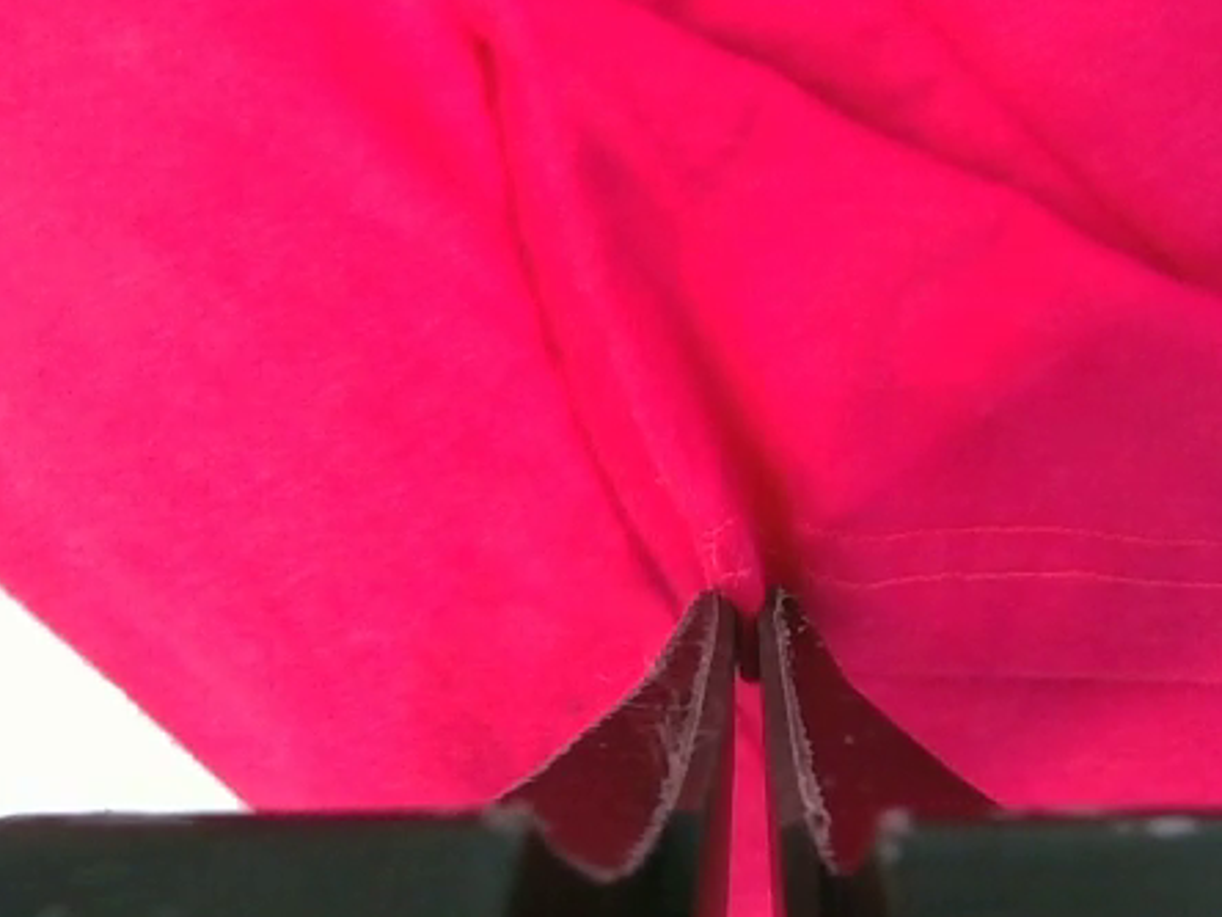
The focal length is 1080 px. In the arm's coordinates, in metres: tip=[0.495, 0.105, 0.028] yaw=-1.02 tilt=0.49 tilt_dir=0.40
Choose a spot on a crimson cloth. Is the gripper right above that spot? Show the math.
Crimson cloth: at (1069, 246)
Spot straight below the gripper: (746, 620)
Gap right in the picture ≈ 0.043 m
Gap up in the picture ≈ 0.050 m
Picture right, in the arm's axes = (cos(yaw), sin(yaw)) = (cos(-1.02), sin(-1.02)) = (0.523, -0.852)
Picture up, in the arm's axes = (-sin(yaw), cos(yaw)) = (0.852, 0.523)
Move = gap right · picture right + gap up · picture up = 0.043 · (0.523, -0.852) + 0.050 · (0.852, 0.523) = (0.065, -0.010) m
Target = tip + move = (0.495, 0.105) + (0.065, -0.010) = (0.560, 0.095) m
Length of the move = √(0.065² + (-0.010)²) = 0.066 m
Lined up (within 0.02 m)? 0.066 ≥ 0.02, so no
